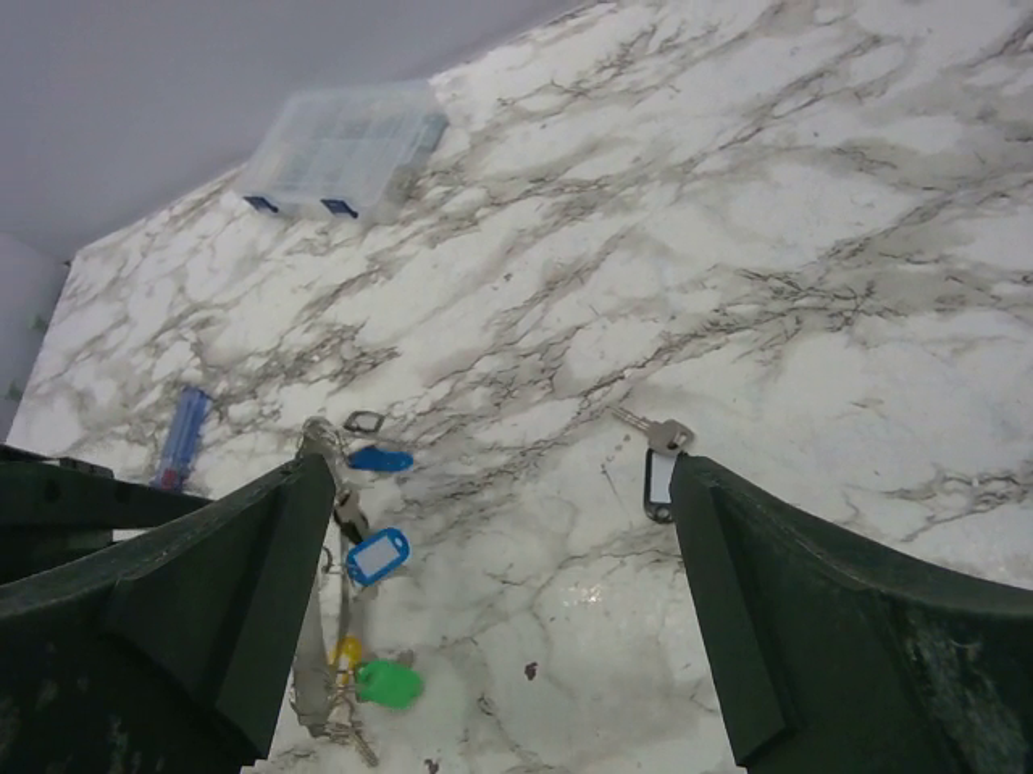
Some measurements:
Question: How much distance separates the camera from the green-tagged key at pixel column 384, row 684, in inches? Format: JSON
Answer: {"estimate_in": 14}

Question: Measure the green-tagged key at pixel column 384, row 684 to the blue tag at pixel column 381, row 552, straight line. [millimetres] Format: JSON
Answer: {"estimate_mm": 79}

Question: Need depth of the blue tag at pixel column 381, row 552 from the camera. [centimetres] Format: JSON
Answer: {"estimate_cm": 35}

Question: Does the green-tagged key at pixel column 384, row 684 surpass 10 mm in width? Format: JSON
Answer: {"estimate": true}

